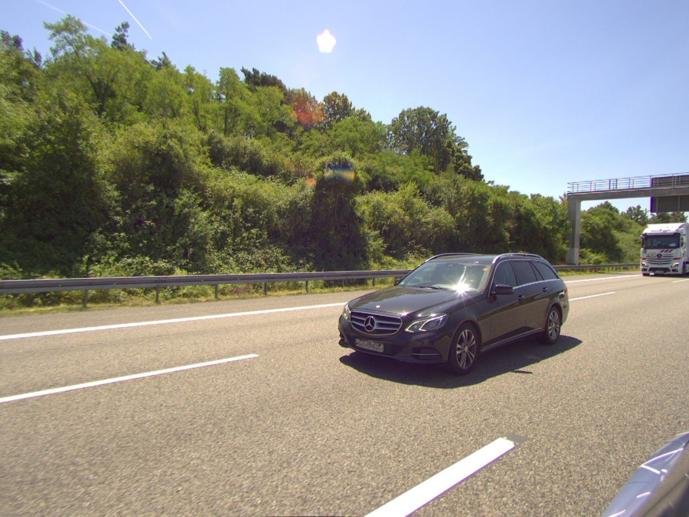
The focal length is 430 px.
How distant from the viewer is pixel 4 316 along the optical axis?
9.38 m

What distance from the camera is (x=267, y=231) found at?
22.0m

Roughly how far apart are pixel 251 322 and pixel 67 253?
8.92m

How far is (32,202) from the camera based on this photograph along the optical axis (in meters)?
14.2

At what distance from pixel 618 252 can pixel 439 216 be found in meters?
39.1

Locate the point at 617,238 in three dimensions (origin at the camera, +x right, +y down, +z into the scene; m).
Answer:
(35.80, -2.49, 59.32)

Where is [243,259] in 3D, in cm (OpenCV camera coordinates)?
(-439, 3, 1828)

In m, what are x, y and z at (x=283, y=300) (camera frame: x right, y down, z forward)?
(-1.89, 1.25, 13.06)

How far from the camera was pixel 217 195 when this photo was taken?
20.1 m

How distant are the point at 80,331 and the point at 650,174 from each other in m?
46.6

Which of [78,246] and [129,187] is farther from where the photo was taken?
[129,187]

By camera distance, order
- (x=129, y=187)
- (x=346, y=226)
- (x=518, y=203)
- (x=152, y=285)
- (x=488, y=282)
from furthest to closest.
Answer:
(x=518, y=203), (x=346, y=226), (x=129, y=187), (x=152, y=285), (x=488, y=282)

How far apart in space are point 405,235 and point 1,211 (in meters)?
21.7

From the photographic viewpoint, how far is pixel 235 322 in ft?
29.3

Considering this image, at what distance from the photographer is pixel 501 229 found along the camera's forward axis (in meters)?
36.1

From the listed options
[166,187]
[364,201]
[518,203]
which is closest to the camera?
[166,187]

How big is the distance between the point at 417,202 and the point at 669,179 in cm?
2398

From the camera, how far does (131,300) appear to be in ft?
44.5

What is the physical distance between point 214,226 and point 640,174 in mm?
38458

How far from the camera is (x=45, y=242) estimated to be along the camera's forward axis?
1379 centimetres

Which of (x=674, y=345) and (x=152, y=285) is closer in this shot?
(x=674, y=345)

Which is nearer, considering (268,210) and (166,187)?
(166,187)

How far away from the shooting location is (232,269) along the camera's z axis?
56.3 ft
